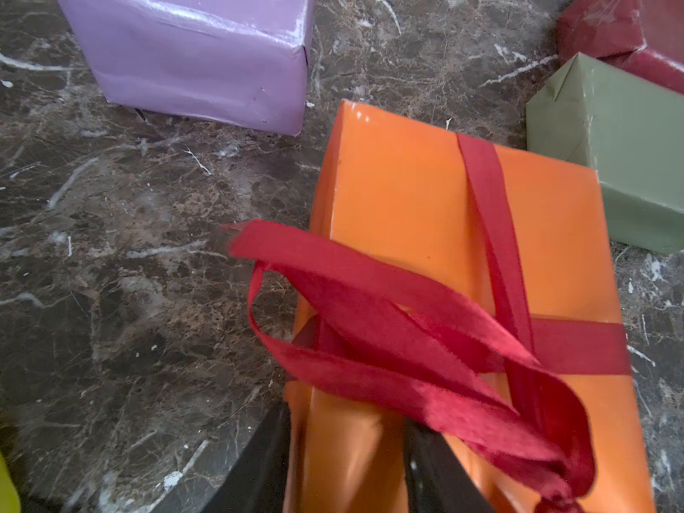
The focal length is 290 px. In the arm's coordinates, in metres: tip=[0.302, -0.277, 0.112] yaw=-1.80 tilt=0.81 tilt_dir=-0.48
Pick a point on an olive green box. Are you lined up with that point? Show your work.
Olive green box: pixel (648, 169)
Spot straight below the gripper: (344, 418)
Offset right in the image ≈ 0.271 m
Offset up in the image ≈ 0.154 m
Image right, in the arm's axes = (cos(yaw), sin(yaw)) = (cos(-1.80), sin(-1.80)) = (-0.227, -0.974)
Image up, in the arm's axes = (-sin(yaw), cos(yaw)) = (0.974, -0.227)
Move = offset right · image right + offset up · image up = 0.271 · (-0.227, -0.974) + 0.154 · (0.974, -0.227) = (0.088, -0.299) m
New position = tip + move = (0.302, -0.277) + (0.088, -0.299) = (0.390, -0.576) m
Length of the move = √(0.088² + (-0.299)²) = 0.312 m
Lined up (within 0.02 m)? 0.312 ≥ 0.02, so no
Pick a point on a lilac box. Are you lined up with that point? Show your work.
Lilac box: pixel (204, 58)
Spot straight below the gripper: (344, 418)
Offset right in the image ≈ -0.074 m
Offset up in the image ≈ 0.178 m
Image right, in the arm's axes = (cos(yaw), sin(yaw)) = (cos(-1.80), sin(-1.80)) = (-0.227, -0.974)
Image up, in the arm's axes = (-sin(yaw), cos(yaw)) = (0.974, -0.227)
Move = offset right · image right + offset up · image up = -0.074 · (-0.227, -0.974) + 0.178 · (0.974, -0.227) = (0.190, 0.032) m
New position = tip + move = (0.302, -0.277) + (0.190, 0.032) = (0.492, -0.245) m
Length of the move = √(0.190² + 0.032²) = 0.193 m
Lined up (within 0.02 m)? 0.193 ≥ 0.02, so no
